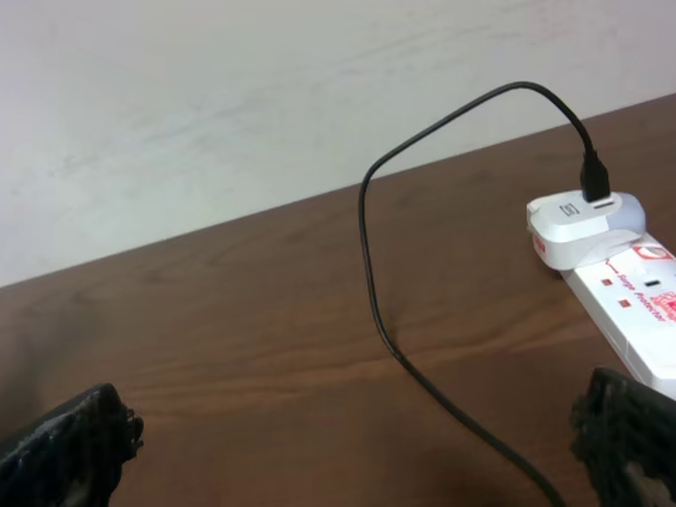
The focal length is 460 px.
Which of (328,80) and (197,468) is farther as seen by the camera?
(328,80)

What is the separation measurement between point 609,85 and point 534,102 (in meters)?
0.082

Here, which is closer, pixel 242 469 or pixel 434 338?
pixel 242 469

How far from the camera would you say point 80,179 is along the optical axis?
0.618 metres

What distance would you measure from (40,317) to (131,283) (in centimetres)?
12.8

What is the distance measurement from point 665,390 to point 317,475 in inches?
7.66

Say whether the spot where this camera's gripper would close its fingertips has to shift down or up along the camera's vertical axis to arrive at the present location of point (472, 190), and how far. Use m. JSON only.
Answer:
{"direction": "up", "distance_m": 0.102}

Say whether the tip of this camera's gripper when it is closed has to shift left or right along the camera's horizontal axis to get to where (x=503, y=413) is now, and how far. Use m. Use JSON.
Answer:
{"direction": "right", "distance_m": 0.096}

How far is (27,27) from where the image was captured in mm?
522

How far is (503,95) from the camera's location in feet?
1.804

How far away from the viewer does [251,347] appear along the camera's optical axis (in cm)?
39.7

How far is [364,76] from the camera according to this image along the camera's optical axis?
530 mm

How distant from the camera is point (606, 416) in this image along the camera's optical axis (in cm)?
8.7

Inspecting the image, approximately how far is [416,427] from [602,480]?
0.199 meters

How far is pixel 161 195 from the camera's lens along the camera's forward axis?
2.046 ft

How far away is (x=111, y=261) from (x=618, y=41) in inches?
27.80

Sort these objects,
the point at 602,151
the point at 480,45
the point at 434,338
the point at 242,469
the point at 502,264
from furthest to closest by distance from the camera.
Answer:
the point at 480,45 > the point at 602,151 > the point at 502,264 > the point at 434,338 > the point at 242,469

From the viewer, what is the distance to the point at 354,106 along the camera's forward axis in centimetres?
54.9

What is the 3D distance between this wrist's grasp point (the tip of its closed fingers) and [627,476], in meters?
0.053

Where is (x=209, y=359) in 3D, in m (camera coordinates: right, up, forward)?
(-0.113, -0.093, 0.401)

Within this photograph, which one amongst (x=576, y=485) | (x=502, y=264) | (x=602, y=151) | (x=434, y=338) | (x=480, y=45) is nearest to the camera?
(x=576, y=485)

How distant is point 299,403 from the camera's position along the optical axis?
1.066 feet

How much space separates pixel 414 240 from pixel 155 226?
0.390 m

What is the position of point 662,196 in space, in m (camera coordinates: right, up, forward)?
(0.276, 0.048, 0.382)

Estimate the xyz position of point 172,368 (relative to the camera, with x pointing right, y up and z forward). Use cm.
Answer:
(-14.7, -10.2, 40.8)

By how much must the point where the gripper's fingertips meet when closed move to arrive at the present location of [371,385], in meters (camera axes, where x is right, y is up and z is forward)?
(0.022, -0.057, 0.221)

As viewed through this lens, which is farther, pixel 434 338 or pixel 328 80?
pixel 328 80
